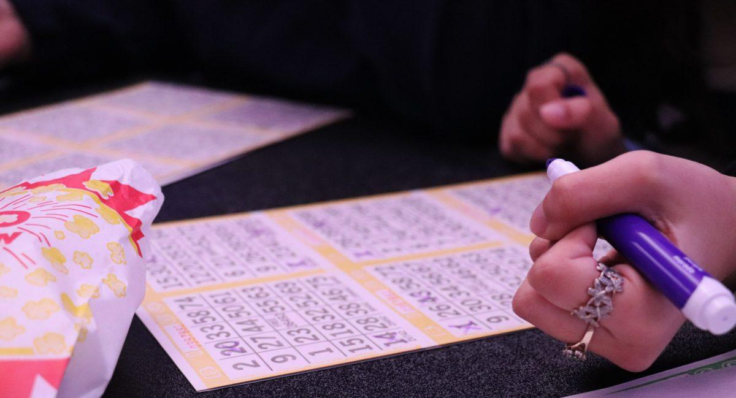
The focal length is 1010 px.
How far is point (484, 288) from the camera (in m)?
0.53
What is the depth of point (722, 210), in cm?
43.2
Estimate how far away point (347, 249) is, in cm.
57.3
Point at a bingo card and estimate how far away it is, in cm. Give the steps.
Location: (340, 279)
Opposite edges: (140, 315), (531, 238)
Apparent span = sqrt((531 - 140)^2 + (315 - 238)^2) = 399 px
Real span ≈ 21.0 cm
Distance = focal length * real span / apparent span = 1010 * 21.0 / 399 = 53.2 cm
